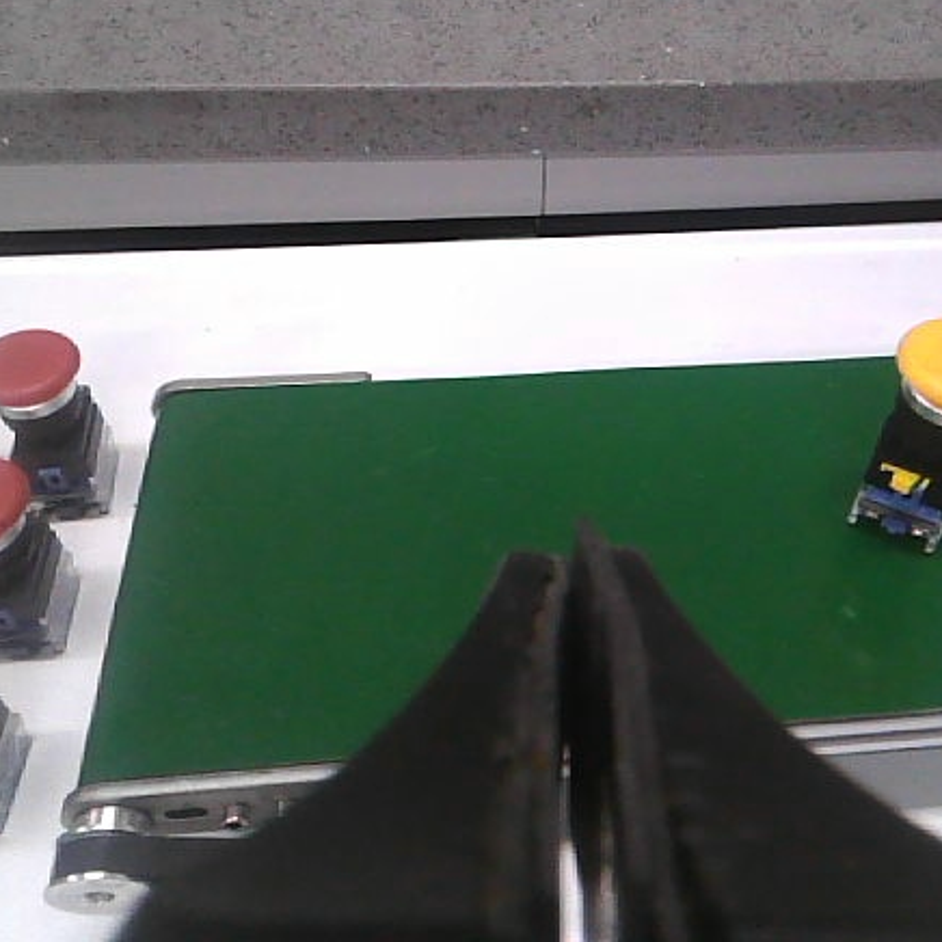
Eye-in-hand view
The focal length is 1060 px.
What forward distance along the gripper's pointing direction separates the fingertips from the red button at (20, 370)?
Estimated 27.5cm.
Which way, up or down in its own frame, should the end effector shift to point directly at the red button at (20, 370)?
It's down.
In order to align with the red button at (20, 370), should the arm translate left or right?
The answer is left.
